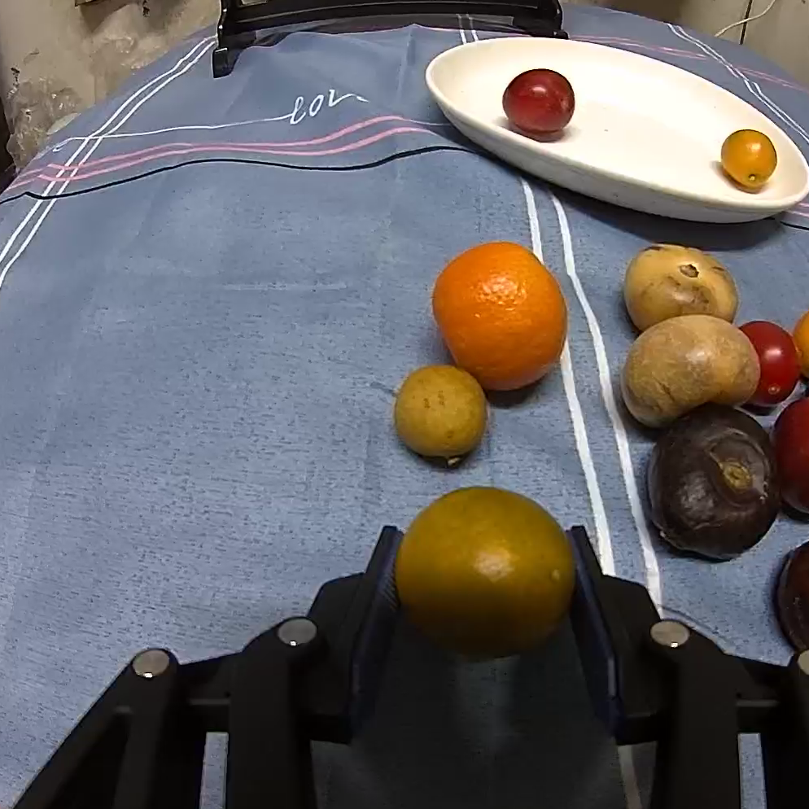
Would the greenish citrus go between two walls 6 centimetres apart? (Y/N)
Y

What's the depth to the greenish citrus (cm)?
8.9 centimetres

